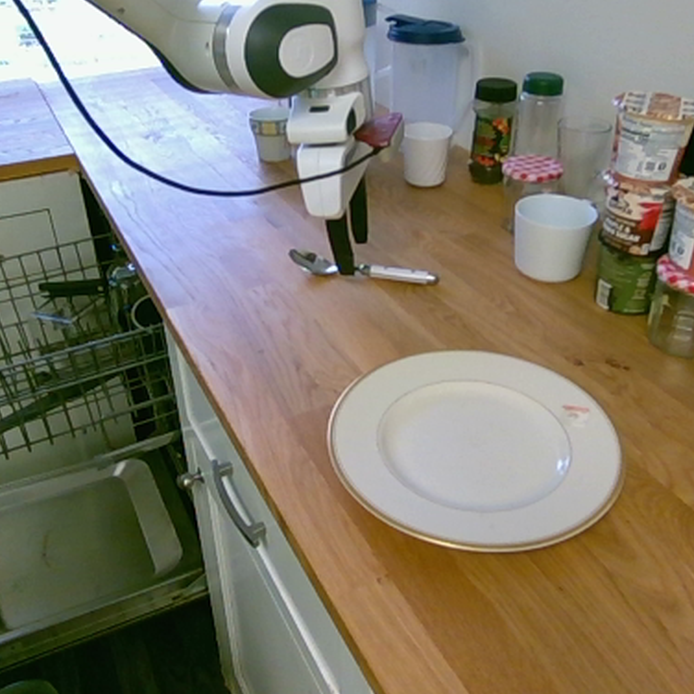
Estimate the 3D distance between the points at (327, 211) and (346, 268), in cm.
11.1
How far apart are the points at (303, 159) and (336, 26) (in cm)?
13.4
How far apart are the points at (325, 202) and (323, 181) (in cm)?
2.2
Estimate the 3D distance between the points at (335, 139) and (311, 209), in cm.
7.9
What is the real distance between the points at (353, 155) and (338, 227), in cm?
8.4
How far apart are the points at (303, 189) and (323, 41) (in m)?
0.147
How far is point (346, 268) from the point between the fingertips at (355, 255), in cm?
4.9
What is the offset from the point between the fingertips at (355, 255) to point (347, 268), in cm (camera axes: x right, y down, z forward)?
-0.9, 1.9, -4.5
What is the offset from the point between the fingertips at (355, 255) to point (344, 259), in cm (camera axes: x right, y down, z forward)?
-1.3, 0.9, -5.3
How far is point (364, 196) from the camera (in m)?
0.892
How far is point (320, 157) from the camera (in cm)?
73.5
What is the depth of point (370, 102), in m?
0.778
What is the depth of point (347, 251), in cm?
83.3
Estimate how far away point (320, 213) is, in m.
0.761
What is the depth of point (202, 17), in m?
0.690
